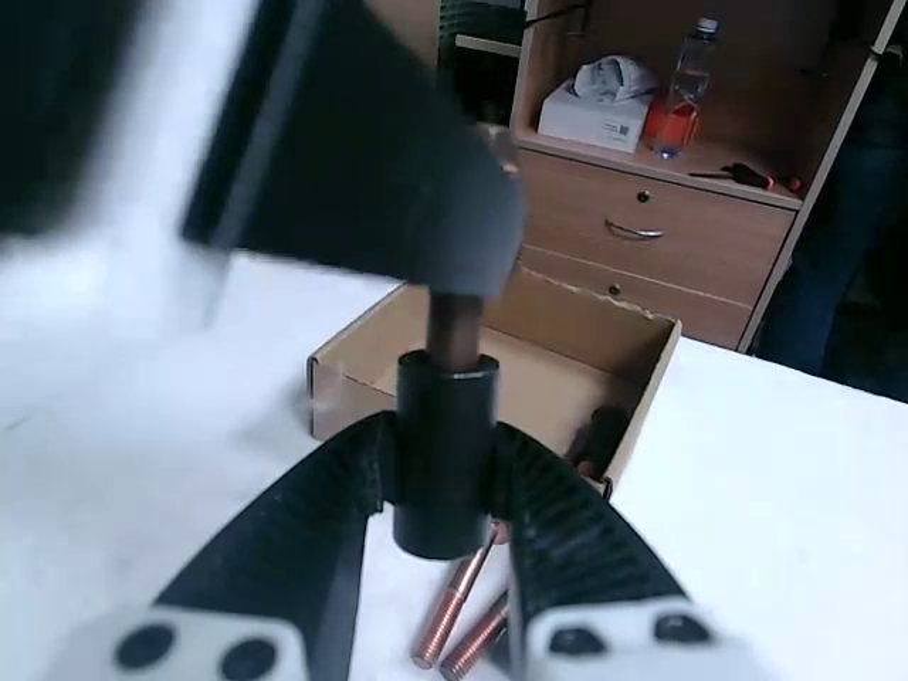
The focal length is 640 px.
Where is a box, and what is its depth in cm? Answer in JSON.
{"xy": [613, 126], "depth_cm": 115.1}
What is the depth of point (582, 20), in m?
1.243
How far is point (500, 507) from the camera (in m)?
0.132
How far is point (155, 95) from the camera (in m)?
0.051
